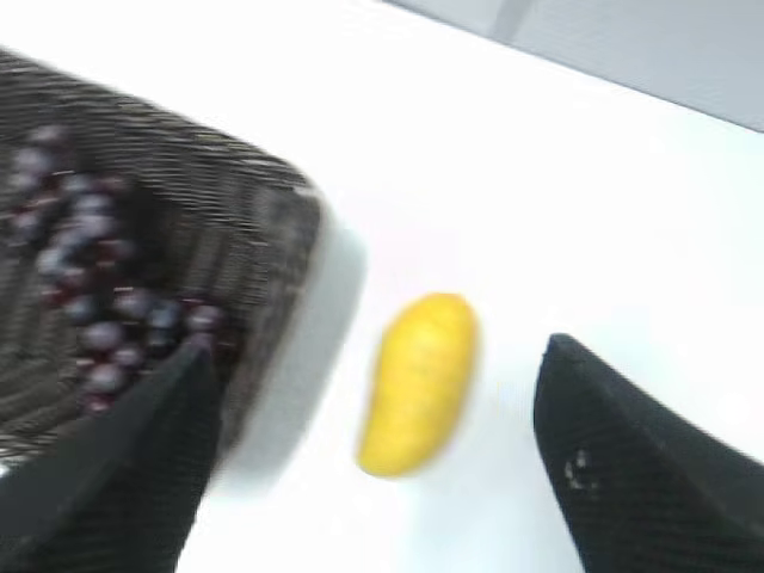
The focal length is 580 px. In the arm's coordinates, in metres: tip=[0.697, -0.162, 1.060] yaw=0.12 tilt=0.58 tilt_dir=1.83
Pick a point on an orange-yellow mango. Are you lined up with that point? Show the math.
Orange-yellow mango: pixel (420, 380)
Spot straight below the gripper: (405, 363)
Error right in the image ≈ 0.009 m
Error up in the image ≈ -0.009 m
Image right, in the arm's axes = (cos(yaw), sin(yaw)) = (cos(0.12), sin(0.12)) = (0.993, 0.120)
Image up, in the arm's axes = (-sin(yaw), cos(yaw)) = (-0.120, 0.993)
Move = error right · image right + error up · image up = 0.009 · (0.993, 0.120) + (-0.009) · (-0.120, 0.993) = (0.010, -0.008) m
Target = tip + move = (0.697, -0.162) + (0.010, -0.008) = (0.707, -0.170) m
Length of the move = √(0.010² + (-0.008)²) = 0.013 m
Lined up (within 0.02 m)? 0.013 < 0.02, so yes
